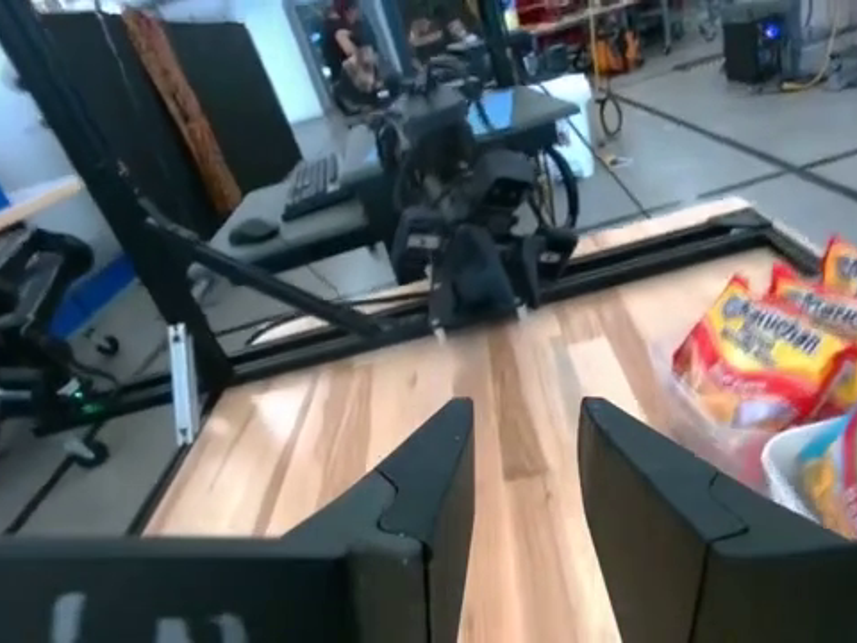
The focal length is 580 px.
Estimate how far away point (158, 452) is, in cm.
72.9
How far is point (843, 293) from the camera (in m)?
0.463
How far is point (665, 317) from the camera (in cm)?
65.5
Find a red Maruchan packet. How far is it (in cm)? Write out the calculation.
Location: (761, 363)
Edge pixels: (716, 422), (797, 313)
Size in the image = sqrt((797 - 716)^2 + (422 - 313)^2) = 136 px
True size ≈ 9.8 cm
Depth = focal length * true size / size in the image = 580 * 9.8 / 136 = 41.8 cm
